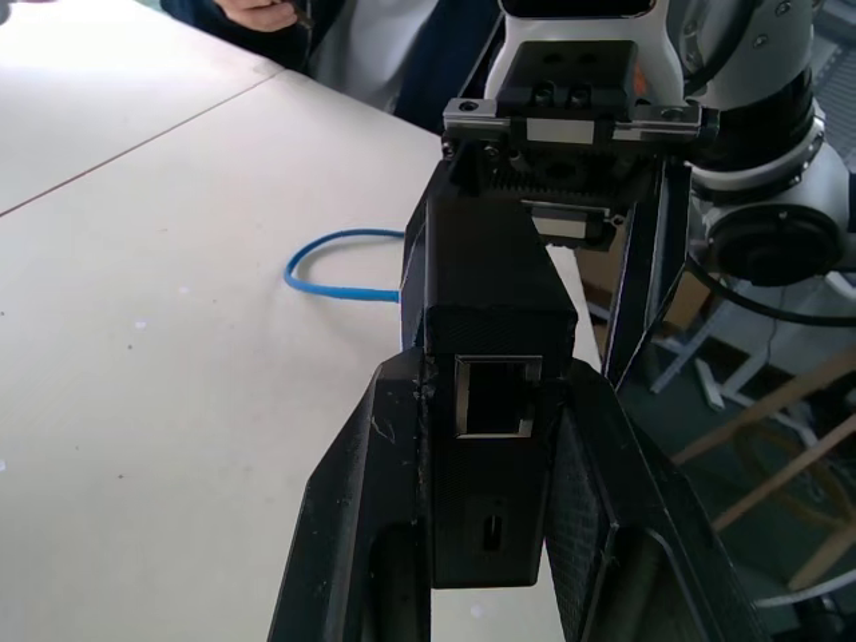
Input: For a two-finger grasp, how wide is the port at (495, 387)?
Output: Approx. 11 mm.
